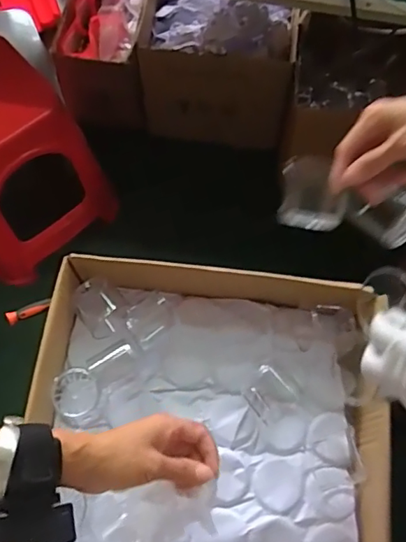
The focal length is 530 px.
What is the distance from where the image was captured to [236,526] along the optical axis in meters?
0.582

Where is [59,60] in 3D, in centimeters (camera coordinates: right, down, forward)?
(-35.0, -51.4, 128.0)

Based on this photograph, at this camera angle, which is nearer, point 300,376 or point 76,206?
point 300,376

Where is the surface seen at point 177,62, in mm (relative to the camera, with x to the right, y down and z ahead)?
(-59, -490, 1235)

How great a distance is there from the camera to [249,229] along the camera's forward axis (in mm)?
1641

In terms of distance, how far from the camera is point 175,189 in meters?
1.601

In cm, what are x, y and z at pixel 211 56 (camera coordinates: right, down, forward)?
(2.0, -49.5, 121.3)

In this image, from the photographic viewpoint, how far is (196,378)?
2.144 ft

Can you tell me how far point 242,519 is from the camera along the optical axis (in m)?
0.585

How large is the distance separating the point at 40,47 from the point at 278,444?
1541mm

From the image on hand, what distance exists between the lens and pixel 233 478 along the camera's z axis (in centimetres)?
60.5

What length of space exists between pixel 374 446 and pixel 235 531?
0.176 metres

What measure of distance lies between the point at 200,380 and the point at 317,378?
0.462 feet

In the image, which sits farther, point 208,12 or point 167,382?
point 208,12

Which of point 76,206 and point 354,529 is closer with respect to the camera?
point 354,529

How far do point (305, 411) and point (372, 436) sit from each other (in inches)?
3.29

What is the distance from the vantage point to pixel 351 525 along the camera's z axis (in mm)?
589

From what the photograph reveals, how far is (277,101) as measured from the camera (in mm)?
1344

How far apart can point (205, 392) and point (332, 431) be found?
156 millimetres

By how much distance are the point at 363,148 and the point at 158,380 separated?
14.23 inches

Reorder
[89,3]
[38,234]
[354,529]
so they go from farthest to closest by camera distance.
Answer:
[89,3], [38,234], [354,529]

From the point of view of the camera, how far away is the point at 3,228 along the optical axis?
116.7 centimetres

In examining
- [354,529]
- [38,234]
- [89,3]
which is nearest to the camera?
[354,529]
